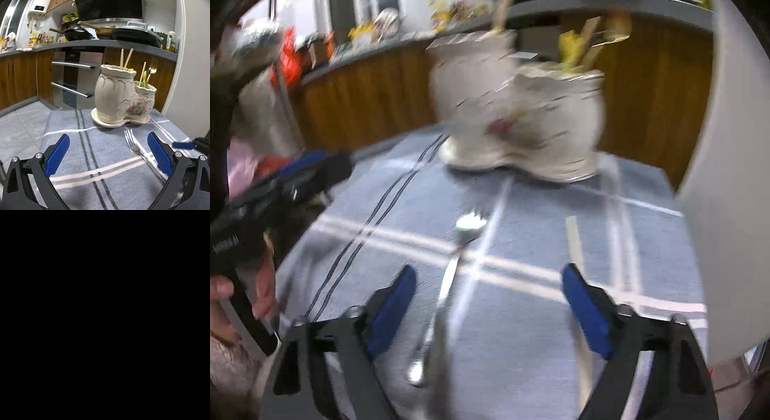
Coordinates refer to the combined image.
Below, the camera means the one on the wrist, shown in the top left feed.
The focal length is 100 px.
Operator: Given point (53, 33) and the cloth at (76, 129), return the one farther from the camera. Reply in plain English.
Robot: Out of point (53, 33) and the cloth at (76, 129), the one further from the camera is point (53, 33).
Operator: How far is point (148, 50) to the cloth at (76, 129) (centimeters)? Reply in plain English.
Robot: Between point (148, 50) and the cloth at (76, 129), the distance is 48.0 cm.
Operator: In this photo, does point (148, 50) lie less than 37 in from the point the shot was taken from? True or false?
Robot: true
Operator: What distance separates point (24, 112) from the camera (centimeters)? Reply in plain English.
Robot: In this image, the depth of point (24, 112) is roughly 98.5 cm.
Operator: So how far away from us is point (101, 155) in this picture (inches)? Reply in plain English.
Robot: In this image, the depth of point (101, 155) is roughly 7.0 in.
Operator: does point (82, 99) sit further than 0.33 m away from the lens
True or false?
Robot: true
